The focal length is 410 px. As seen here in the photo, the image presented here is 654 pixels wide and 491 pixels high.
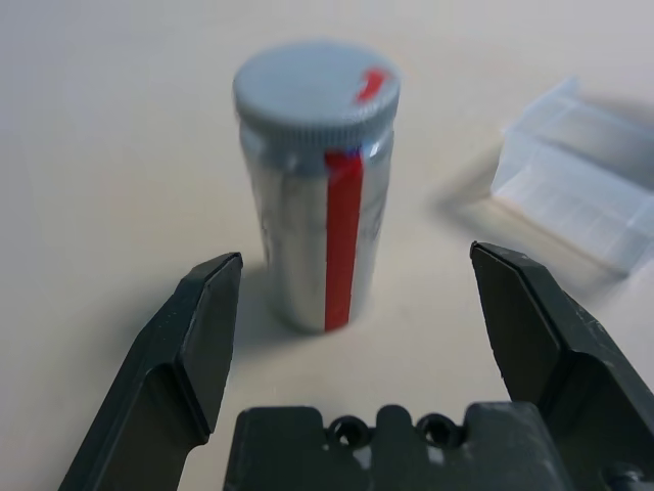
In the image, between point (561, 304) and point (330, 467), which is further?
point (561, 304)

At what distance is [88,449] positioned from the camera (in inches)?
2.57

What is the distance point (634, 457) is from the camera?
0.07 metres

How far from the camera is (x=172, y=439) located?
0.08 m

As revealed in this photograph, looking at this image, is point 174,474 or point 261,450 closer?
point 261,450

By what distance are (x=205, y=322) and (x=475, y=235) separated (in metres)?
0.19

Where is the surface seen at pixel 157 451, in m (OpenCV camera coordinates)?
(-0.033, 0.040, 0.078)

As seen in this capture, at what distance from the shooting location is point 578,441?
7.5 centimetres

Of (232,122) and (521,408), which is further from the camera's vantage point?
(232,122)

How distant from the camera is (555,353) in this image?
77mm

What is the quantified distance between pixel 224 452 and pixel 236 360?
3.9cm

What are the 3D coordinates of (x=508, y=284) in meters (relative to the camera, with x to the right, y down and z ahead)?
(0.044, 0.009, 0.099)

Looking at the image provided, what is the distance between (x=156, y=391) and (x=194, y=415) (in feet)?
0.04

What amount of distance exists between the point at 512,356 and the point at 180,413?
7.7 cm

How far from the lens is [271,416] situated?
6.3cm

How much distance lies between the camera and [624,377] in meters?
0.07

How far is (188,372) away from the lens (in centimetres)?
8.2

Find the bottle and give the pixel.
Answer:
(318,193)

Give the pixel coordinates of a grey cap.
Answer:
(316, 90)
